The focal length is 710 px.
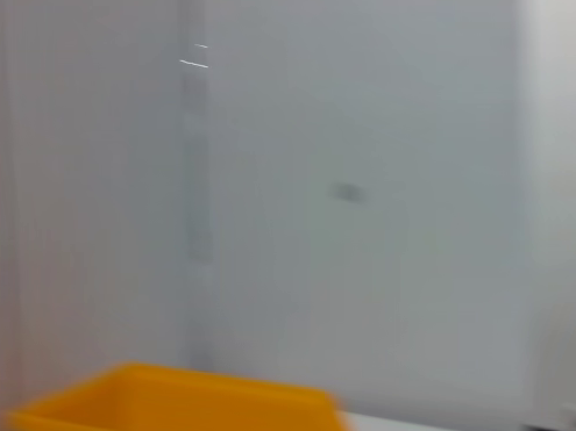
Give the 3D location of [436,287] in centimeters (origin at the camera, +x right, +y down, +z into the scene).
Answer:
(17.3, 8.4, 82.7)

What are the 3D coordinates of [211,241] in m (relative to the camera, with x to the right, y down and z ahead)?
(-0.098, 0.033, 0.906)

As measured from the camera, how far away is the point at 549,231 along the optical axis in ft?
6.71

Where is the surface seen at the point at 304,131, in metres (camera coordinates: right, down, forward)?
(0.020, -0.102, 0.855)

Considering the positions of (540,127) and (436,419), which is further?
(540,127)

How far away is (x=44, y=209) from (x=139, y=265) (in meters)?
0.20

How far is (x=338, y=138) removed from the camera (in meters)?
0.84

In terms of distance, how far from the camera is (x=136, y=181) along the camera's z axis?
0.77m

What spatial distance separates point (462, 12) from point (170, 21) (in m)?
0.34

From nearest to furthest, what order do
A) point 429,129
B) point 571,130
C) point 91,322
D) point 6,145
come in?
point 6,145
point 91,322
point 429,129
point 571,130

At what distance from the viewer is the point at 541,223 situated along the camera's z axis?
2050 millimetres

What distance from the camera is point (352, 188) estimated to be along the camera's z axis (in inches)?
33.27

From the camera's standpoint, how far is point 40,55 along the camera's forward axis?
0.58m

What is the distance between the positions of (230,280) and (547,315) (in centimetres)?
144.5

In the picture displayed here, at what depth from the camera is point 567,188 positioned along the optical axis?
2022 millimetres

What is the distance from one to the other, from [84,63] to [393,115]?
35.5 centimetres

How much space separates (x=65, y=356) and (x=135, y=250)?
0.544 ft

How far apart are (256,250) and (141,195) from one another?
0.585 ft

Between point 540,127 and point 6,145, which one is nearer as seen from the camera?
point 6,145

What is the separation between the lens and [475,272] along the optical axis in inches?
32.01

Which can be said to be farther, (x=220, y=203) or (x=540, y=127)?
(x=540, y=127)

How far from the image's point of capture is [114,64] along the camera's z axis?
0.71 meters

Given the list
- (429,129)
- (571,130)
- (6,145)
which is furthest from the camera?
(571,130)
